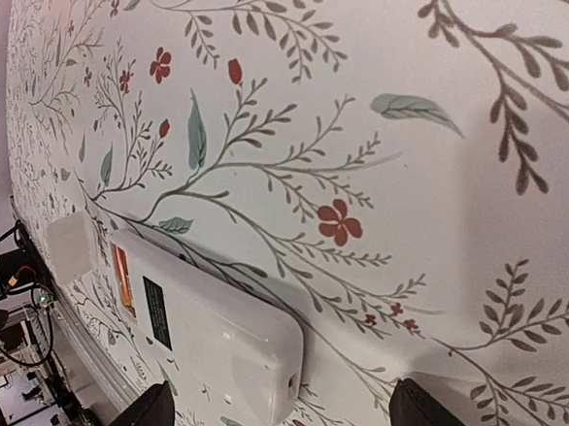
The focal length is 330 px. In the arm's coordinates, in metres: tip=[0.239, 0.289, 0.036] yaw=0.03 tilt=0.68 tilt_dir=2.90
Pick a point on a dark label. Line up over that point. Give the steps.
Dark label: pixel (155, 303)
Going straight down, the gripper lands at: (327, 359)
Error right in the picture ~ -0.081 m
Error up in the picture ~ 0.006 m
Picture right, in the arm's axes = (cos(yaw), sin(yaw)) = (cos(0.03), sin(0.03)) = (1.000, 0.030)
Picture up, in the arm's axes = (-sin(yaw), cos(yaw)) = (-0.030, 1.000)
Move = error right * picture right + error up * picture up = -0.081 * (1.000, 0.030) + 0.006 * (-0.030, 1.000) = (-0.081, 0.004) m
Goal = tip + move = (0.239, 0.289) + (-0.081, 0.004) = (0.158, 0.293) m
Length of the move = sqrt((-0.081)**2 + 0.004**2) = 0.081 m
Lined up already (within 0.02 m)? 0.081 >= 0.02, so no
